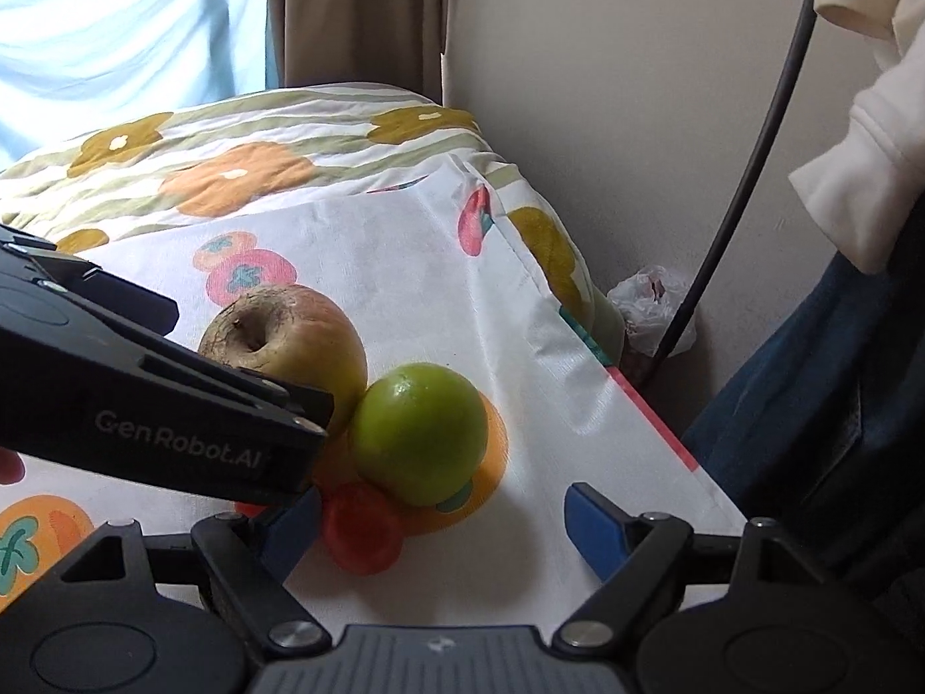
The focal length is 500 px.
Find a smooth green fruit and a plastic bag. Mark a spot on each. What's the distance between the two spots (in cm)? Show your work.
Smooth green fruit: at (419, 424), depth ≈ 16.8 cm
Plastic bag: at (648, 298), depth ≈ 73.5 cm
Offset in the image plane ≈ 36.6 cm
Depth offset = 73.5 - 16.8 = 56.7 cm
Straight-line distance = √(offset in the image plane² + depth offset²) = √(36.6² + 56.7²) = 67.5 cm
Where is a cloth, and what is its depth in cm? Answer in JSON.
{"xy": [345, 22], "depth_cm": 114.5}
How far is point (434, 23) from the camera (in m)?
1.169
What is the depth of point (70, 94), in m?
1.039
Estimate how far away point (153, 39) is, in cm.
106.5
